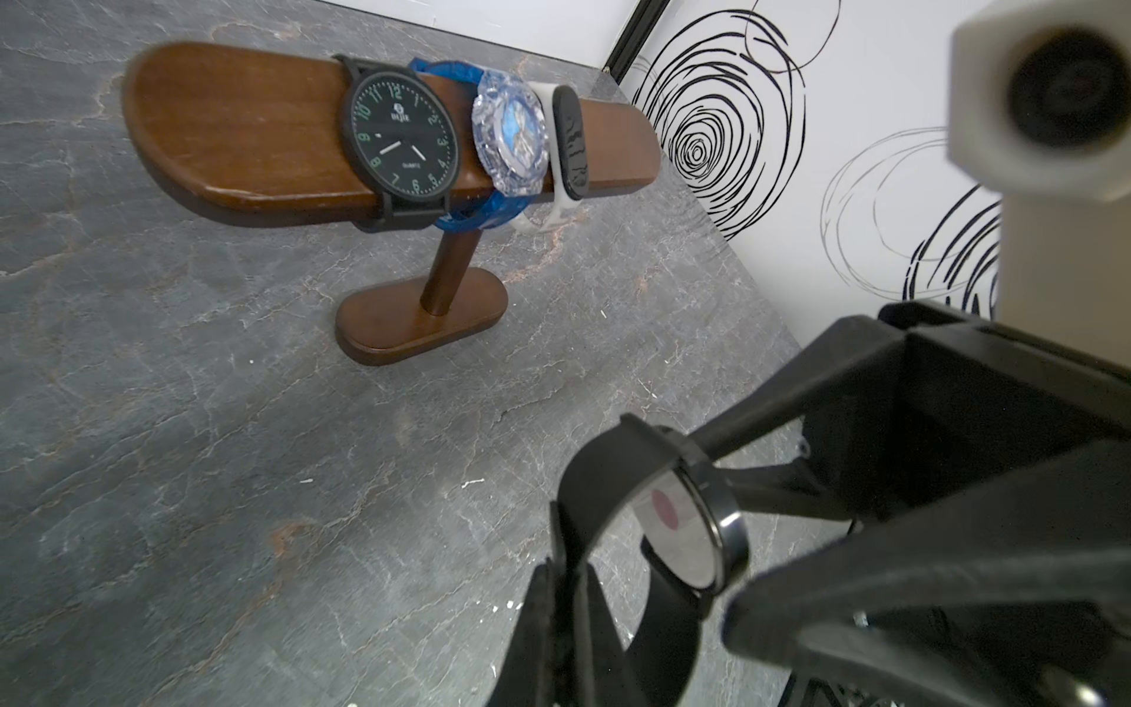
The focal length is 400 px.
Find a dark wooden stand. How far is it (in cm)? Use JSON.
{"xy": [402, 317], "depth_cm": 26.3}
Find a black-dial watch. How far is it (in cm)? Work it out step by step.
Position in the image: (394, 121)
Endpoints: (343, 144), (456, 135)
Apparent span = sqrt((456 - 343)^2 + (144 - 135)^2) = 113 px
Actual span: about 4.0 cm
Depth = focal length * actual span / apparent span = 400 * 4.0 / 113 = 14.2 cm
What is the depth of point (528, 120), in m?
0.164
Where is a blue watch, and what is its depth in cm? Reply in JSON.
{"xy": [508, 119], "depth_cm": 15.7}
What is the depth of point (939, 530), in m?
0.074
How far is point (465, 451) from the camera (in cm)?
26.2
